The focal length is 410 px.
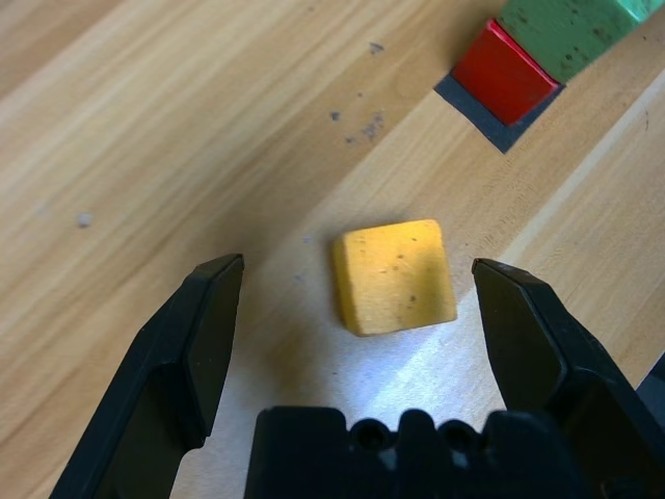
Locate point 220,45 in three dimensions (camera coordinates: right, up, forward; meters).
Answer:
(-0.055, 0.102, 0.199)

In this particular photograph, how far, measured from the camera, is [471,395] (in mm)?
185

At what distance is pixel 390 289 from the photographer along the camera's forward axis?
15.2 cm

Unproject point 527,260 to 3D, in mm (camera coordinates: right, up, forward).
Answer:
(93, -3, 195)

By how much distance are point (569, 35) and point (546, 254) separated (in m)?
0.095

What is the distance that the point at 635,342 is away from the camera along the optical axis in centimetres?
19.3

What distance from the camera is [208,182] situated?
191 millimetres

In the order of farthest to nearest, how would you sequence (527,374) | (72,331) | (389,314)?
(72,331) → (389,314) → (527,374)

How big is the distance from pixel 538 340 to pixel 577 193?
148 mm

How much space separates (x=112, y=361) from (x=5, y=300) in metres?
0.055

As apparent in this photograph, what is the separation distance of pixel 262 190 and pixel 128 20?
0.354 ft

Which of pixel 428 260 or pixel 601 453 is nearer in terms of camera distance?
pixel 601 453

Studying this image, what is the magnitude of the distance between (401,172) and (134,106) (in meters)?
0.131

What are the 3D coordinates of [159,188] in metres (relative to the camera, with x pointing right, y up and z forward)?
(-0.081, 0.030, 0.189)

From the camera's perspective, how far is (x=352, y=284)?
0.500 ft

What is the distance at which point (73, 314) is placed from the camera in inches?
7.11

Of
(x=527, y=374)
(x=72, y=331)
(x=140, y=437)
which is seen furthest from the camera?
(x=72, y=331)

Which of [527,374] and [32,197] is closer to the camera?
[527,374]

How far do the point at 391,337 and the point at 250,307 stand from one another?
65 mm

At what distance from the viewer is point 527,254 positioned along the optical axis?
196 mm

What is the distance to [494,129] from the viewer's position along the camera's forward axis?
202 millimetres

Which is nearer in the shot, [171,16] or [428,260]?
[428,260]

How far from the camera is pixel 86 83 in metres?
0.193
